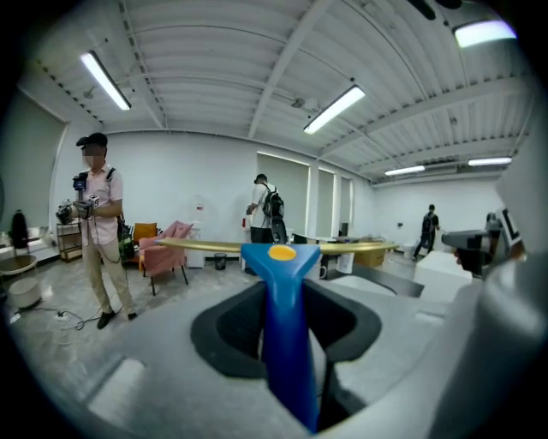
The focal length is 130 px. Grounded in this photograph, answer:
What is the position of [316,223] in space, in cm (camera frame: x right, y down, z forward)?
(101.3, 13.6, 341.3)

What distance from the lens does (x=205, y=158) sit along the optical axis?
7.548 feet

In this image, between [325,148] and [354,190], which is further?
[354,190]

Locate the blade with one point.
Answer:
(206, 246)

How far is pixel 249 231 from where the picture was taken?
2348mm

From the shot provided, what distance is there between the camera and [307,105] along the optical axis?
1.39m

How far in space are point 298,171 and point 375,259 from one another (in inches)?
111.72

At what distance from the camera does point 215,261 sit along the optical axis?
211.9cm

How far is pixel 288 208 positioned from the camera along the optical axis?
322.0 cm

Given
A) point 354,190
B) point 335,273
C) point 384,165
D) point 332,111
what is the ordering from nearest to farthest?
point 335,273 → point 332,111 → point 384,165 → point 354,190

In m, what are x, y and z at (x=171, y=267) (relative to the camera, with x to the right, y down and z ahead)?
(-1.378, 0.628, 1.323)

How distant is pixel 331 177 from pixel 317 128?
7.307 feet

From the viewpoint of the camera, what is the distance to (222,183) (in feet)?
8.11

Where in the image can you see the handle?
(286, 326)

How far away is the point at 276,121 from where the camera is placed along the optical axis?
2100mm

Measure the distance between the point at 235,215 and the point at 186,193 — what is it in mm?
1081

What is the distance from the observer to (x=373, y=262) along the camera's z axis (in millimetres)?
2364

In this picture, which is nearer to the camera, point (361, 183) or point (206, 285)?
point (206, 285)

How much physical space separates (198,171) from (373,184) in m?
5.68
